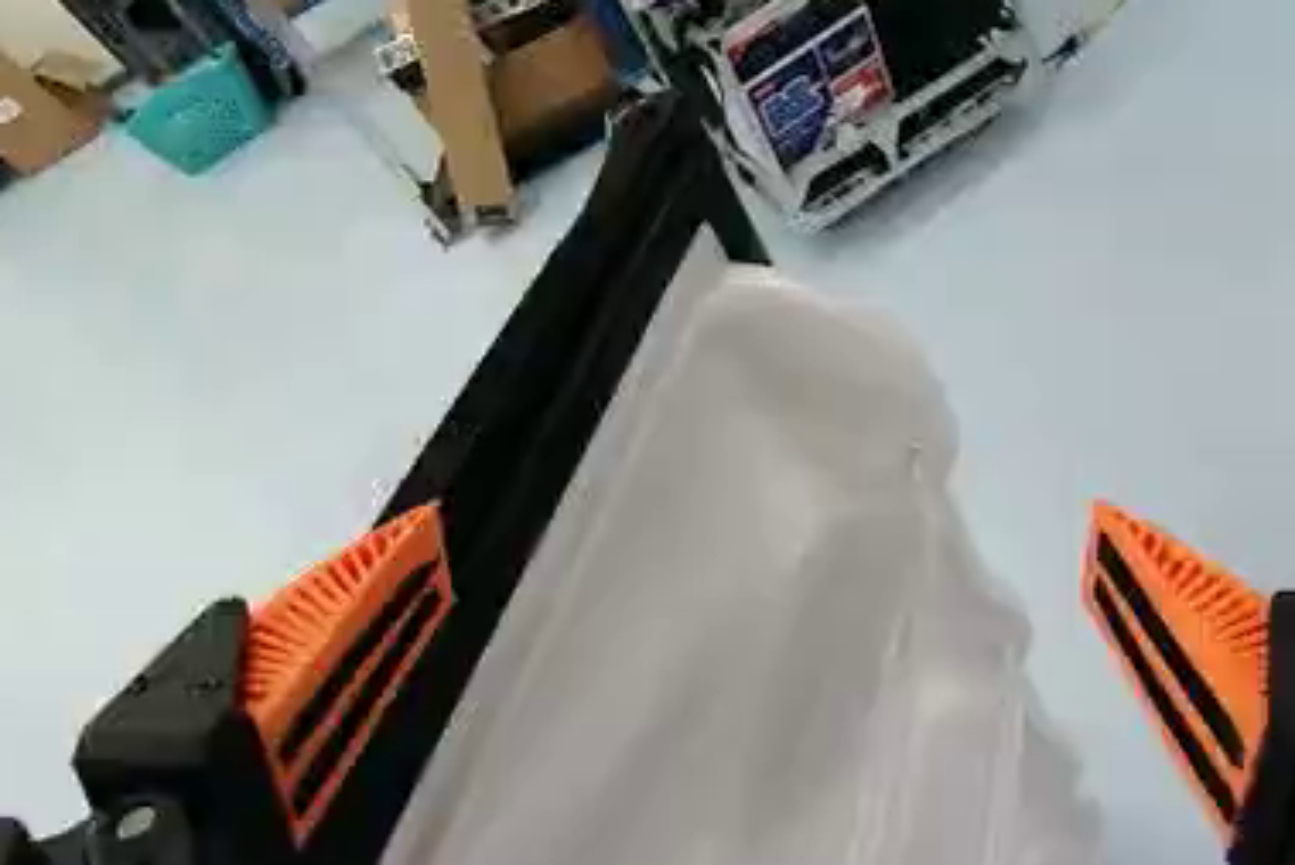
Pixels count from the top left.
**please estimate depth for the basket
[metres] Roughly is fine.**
Roughly 3.4m

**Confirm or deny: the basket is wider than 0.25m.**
Yes

